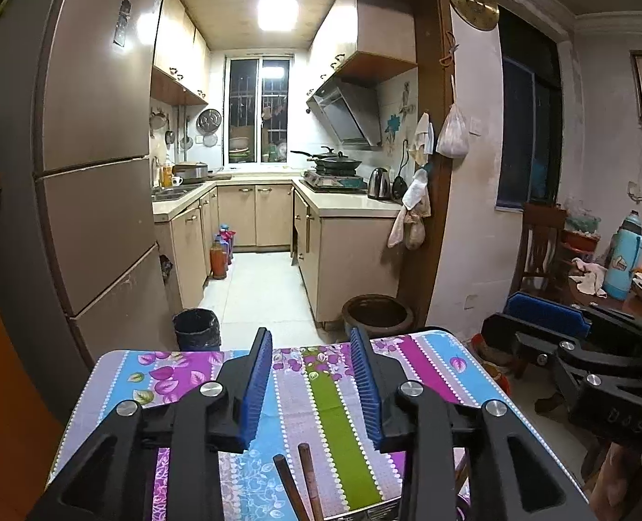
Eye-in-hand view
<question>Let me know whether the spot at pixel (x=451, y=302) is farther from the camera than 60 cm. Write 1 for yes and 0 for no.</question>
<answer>1</answer>
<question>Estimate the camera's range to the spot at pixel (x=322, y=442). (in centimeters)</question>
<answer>35.3 cm.</answer>
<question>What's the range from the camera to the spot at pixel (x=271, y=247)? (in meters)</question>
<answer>3.035 m.</answer>
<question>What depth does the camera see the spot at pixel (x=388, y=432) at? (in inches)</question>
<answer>2.6 in.</answer>
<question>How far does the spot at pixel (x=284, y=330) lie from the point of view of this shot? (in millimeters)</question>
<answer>1811 mm.</answer>
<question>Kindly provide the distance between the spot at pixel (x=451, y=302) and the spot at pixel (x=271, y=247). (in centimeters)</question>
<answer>201.3 cm.</answer>
